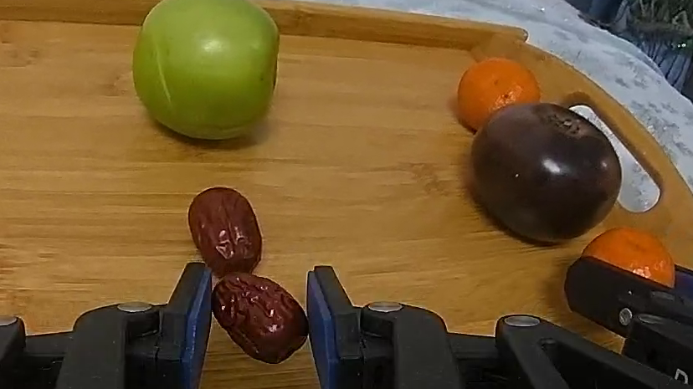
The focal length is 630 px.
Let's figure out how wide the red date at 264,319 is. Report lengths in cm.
1.8 centimeters

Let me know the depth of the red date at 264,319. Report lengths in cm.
14.5 centimeters

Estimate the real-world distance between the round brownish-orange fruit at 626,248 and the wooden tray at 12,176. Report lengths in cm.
22.3 centimeters

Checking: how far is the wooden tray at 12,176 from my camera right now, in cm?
21.9 centimeters

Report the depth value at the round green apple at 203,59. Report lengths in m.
0.223 meters

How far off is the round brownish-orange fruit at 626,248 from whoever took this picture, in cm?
18.9 centimeters

